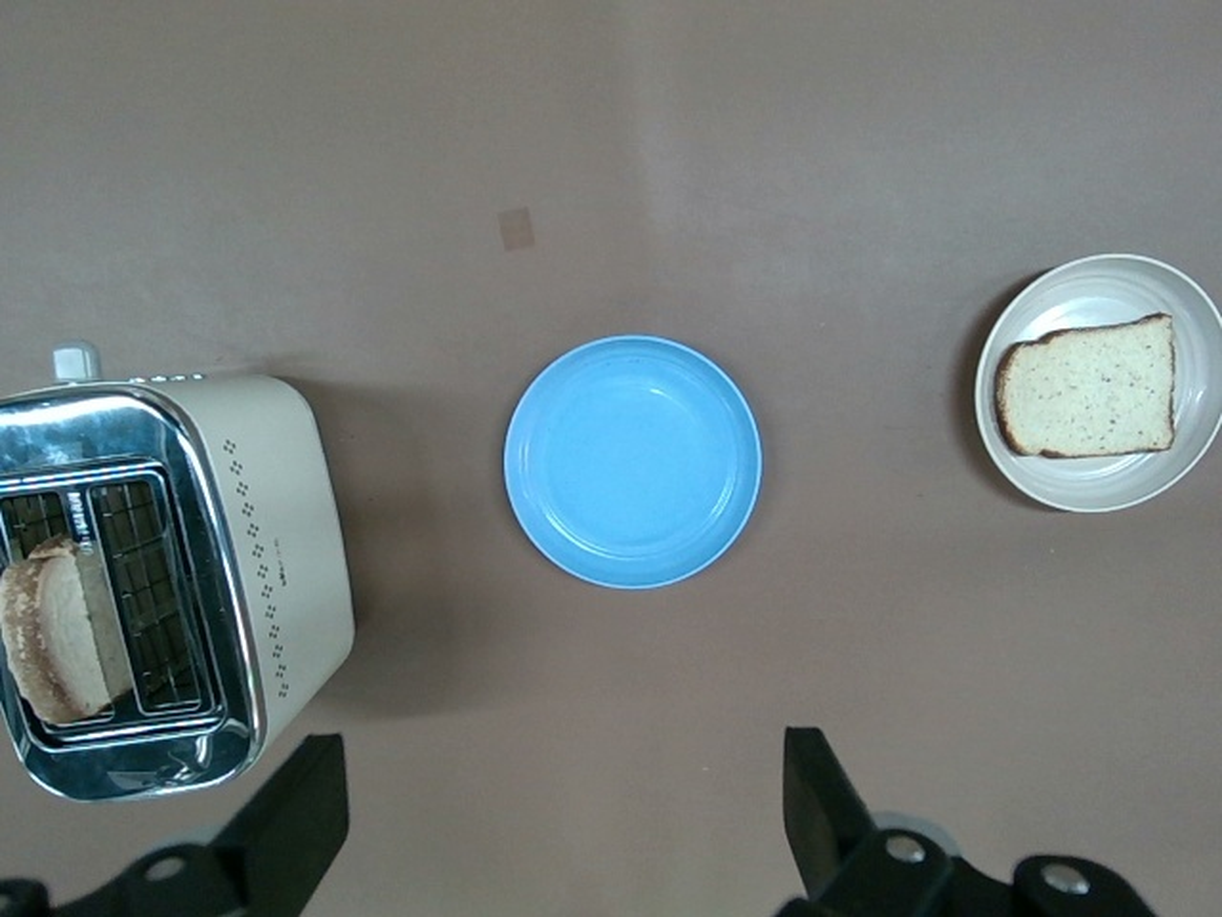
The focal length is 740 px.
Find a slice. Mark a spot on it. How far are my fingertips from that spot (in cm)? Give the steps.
Where the fingertips would meet: pixel (570, 746), depth: about 16.4 cm
Slice: pixel (1087, 388), depth: about 57.1 cm
Ahead = object depth - fingertip depth = 57.1 - 16.4 = 40.7 cm
Right of the fingertips: about 37.6 cm
Down from the fingertips: about -12.3 cm
Distance = sqrt(ahead^2 + right^2 + down^2) = sqrt(40.7^2 + 37.6^2 + (-12.3)^2) = 56.8 cm
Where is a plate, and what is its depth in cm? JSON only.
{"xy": [1098, 484], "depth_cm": 58.8}
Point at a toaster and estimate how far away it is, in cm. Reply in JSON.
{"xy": [283, 545], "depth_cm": 49.1}
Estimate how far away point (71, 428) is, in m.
0.408
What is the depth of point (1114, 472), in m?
0.588
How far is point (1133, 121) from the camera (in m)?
0.559
